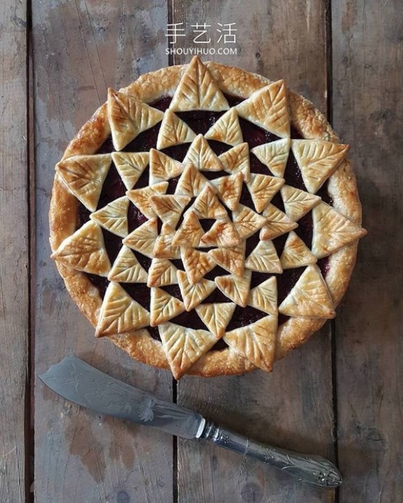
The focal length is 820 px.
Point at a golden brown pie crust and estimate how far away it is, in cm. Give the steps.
Location: (227, 86)
Opposite edges: (52, 231), (359, 204)
Span in pixels = √((359 − 52)² + (231 − 204)²) = 308 px
Real span ≈ 24.4 cm
Distance from the camera = focal length × real span ÷ span in pixels = 820 × 24.4 ÷ 308 = 65.0 cm
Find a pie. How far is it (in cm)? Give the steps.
Location: (205, 220)
Opposite edges: (141, 78), (273, 363)
Span in pixels = √((273 − 141)² + (363 − 78)²) = 314 px
Real span ≈ 24.6 cm
Distance from the camera = focal length × real span ÷ span in pixels = 820 × 24.6 ÷ 314 = 64.2 cm
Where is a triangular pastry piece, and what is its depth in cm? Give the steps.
Location: (129, 117)
Opposite edges: (107, 104), (148, 129)
Span in pixels = √((148 − 107)² + (129 − 104)²) = 48 px
Real span ≈ 3.7 cm
Distance from the camera = focal length × real span ÷ span in pixels = 820 × 3.7 ÷ 48 = 63.2 cm
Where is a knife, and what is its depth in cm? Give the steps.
Location: (173, 420)
Opposite edges: (47, 371), (340, 481)
Span in pixels = √((340 − 47)² + (481 − 371)²) = 313 px
Real span ≈ 27.1 cm
Distance from the camera = focal length × real span ÷ span in pixels = 820 × 27.1 ÷ 313 = 71.0 cm
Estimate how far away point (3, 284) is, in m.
0.739
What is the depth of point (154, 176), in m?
0.634
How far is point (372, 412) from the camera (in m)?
0.724
